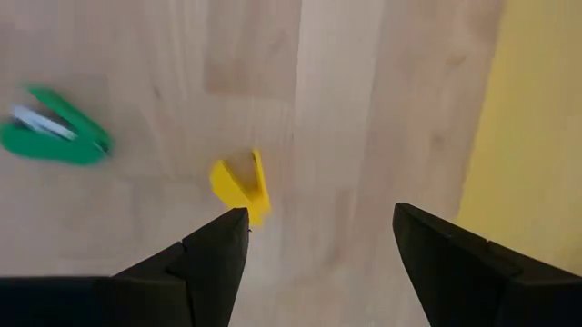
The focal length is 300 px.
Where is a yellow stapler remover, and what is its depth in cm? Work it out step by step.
Pixel: (241, 185)
Endpoints: (219, 197), (265, 185)
Apparent size = sqrt((265 - 219)^2 + (197 - 185)^2) = 48 px
Physical size ≈ 2.6 cm
Distance = focal length * physical size / apparent size = 300 * 2.6 / 48 = 16.2 cm
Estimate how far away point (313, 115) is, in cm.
16.8
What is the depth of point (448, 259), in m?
0.07
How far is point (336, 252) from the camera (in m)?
0.19
